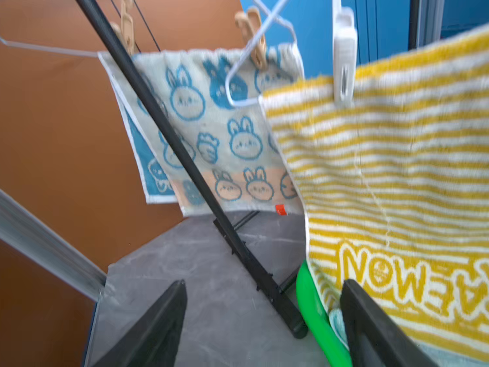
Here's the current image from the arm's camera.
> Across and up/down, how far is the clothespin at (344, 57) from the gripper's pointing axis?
52 mm right, then 84 mm up
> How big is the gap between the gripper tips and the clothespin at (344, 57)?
139 mm
